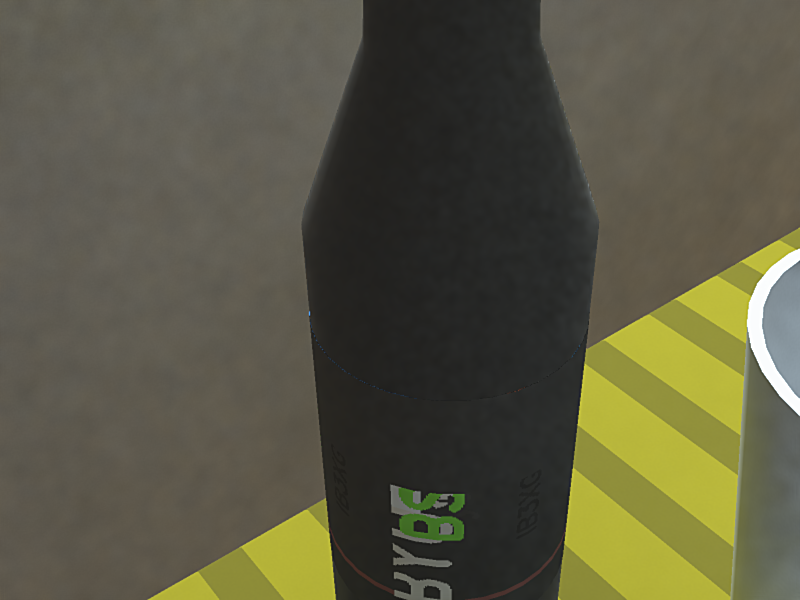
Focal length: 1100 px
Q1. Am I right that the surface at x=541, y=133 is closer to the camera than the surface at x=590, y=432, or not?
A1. Yes.

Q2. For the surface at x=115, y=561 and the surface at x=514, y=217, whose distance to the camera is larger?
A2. The surface at x=115, y=561.

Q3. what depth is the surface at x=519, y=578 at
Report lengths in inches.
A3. 10.0 inches.

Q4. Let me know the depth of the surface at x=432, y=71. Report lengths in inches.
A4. 7.3 inches.

